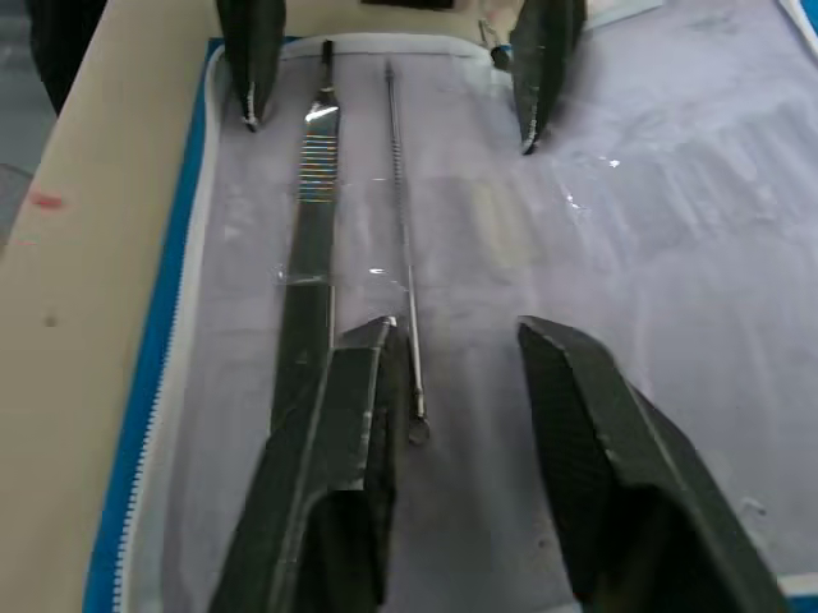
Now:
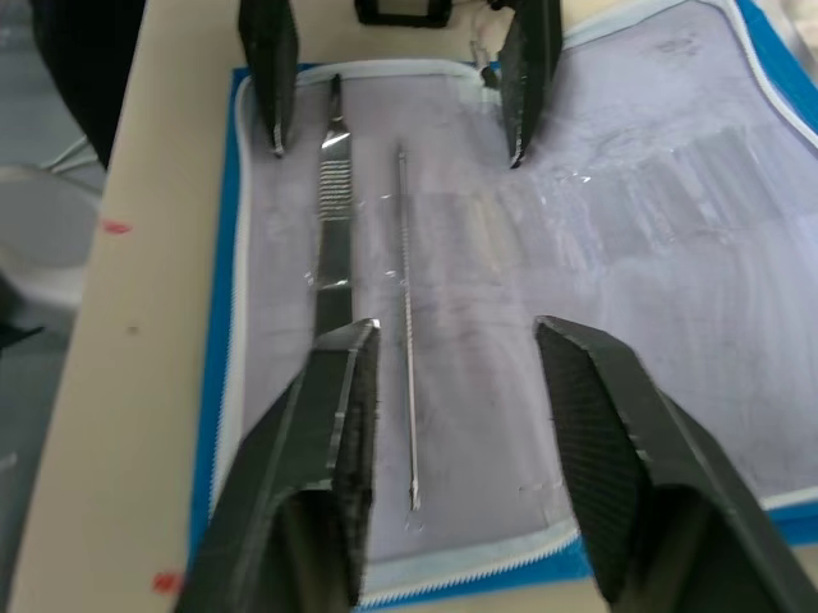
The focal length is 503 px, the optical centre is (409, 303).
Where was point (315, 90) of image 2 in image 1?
[301, 62]
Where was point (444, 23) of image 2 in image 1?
[450, 5]
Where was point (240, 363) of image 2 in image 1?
[184, 368]
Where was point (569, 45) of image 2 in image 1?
[590, 25]
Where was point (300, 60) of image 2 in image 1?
[287, 32]
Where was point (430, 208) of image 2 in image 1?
[428, 193]
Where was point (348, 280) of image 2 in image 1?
[327, 275]
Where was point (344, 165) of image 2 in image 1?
[330, 141]
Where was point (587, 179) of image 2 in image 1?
[615, 163]
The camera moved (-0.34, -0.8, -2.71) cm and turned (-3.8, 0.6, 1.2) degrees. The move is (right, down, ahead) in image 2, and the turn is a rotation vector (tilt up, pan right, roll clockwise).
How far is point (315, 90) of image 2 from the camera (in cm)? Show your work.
Match in image 1: (301, 62)
Lens distortion: small
Without the rotation = (301, 62) rotated by (3.8, -0.6, -1.2) degrees = (286, 21)
Disparity in y = 21 − 90 = -69 px
Pixels from centre = 21 − 303 = -282 px
Depth = (focal length × move down − pixels from centre × move ahead) ÷ disparity = (503 × (-0.8) − (-282) × (-2.71)) ÷ (-69) = (-402.4 − 764.22) ÷ (-69) = -1166.62 ÷ (-69) = 16.9 cm
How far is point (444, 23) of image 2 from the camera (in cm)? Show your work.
Match in image 1: (450, 5)
Lens distortion: small
Without the rotation = (450, 5) rotated by (3.8, -0.6, -1.2) degrees = (439, -43)
Disparity in y = -43 − 23 = -66 px
Pixels from centre = -43 − 303 = -346 px
Depth = (focal length × move down − pixels from centre × move ahead) ÷ disparity = (503 × (-0.8) − (-346) × (-2.71)) ÷ (-66) = (-402.4 − 937.66) ÷ (-66) = -1340.06 ÷ (-66) = 20.3 cm
